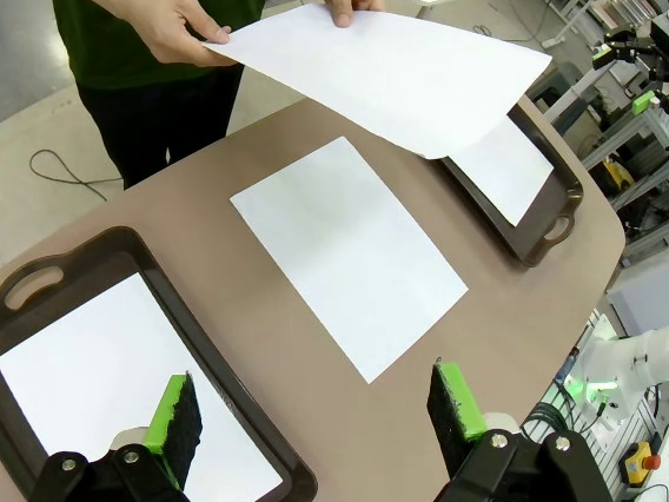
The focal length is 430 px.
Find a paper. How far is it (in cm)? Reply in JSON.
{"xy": [353, 252], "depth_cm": 56.4}
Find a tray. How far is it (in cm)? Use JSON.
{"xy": [547, 224], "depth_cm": 66.4}
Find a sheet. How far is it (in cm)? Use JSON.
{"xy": [505, 165], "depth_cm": 68.4}
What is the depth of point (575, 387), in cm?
72.4
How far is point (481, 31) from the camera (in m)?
2.350
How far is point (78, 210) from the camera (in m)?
1.403
